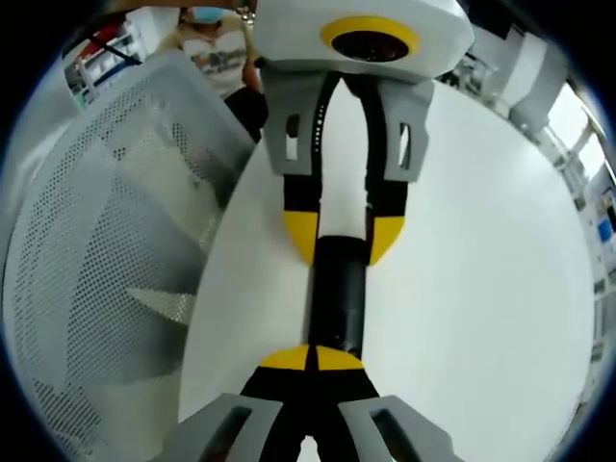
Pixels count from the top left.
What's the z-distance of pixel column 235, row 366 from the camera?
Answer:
It's about 12.9 centimeters away.
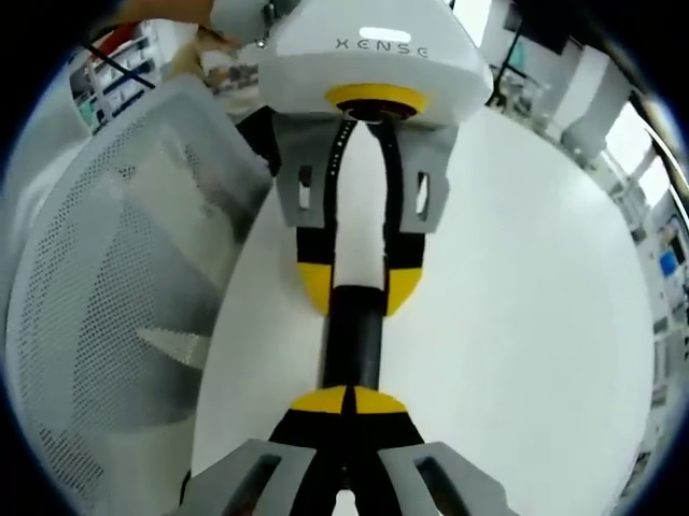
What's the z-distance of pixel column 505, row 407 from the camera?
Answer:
It's about 14.2 centimeters away.
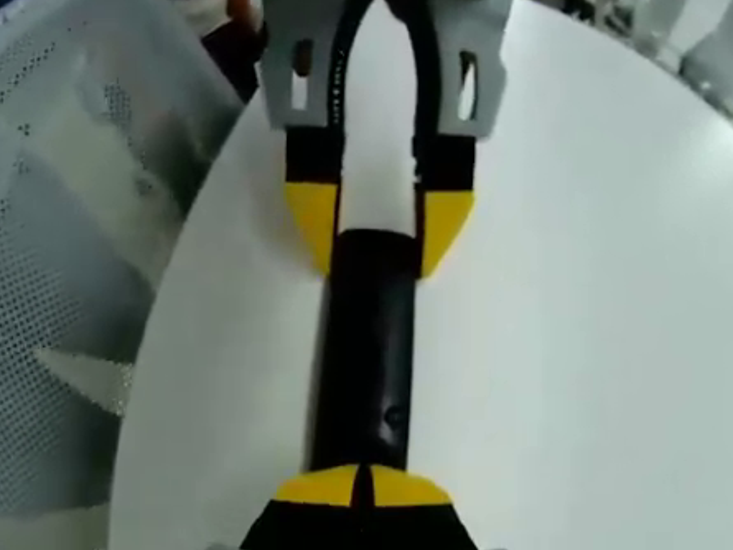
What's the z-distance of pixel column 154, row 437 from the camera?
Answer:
It's about 12.9 centimeters away.
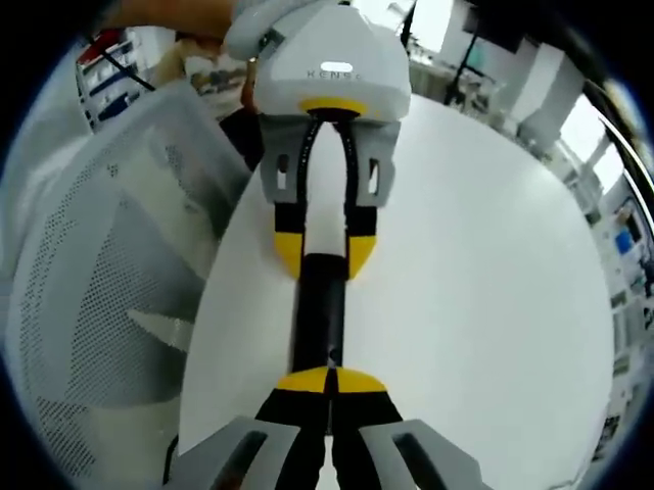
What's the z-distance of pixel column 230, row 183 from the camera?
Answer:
It's about 23.7 centimeters away.
